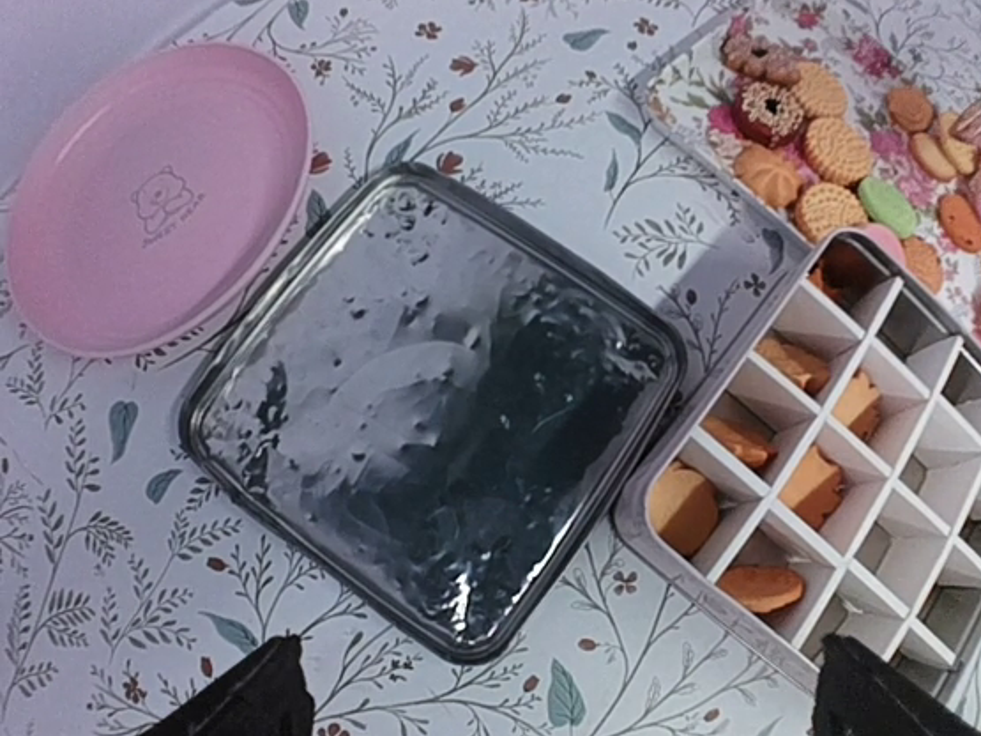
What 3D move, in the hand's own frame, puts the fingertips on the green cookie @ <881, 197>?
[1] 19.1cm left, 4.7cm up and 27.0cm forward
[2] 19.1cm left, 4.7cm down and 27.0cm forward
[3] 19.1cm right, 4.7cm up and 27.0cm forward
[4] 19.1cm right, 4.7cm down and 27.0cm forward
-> [3] 19.1cm right, 4.7cm up and 27.0cm forward
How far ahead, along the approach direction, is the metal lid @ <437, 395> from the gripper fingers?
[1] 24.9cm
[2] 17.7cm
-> [2] 17.7cm
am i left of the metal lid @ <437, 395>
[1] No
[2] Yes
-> [1] No
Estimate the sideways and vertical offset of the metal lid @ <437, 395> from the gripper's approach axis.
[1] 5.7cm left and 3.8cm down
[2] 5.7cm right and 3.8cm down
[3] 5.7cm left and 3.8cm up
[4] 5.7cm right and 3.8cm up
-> [1] 5.7cm left and 3.8cm down
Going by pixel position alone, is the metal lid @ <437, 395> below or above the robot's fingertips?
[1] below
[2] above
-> [2] above
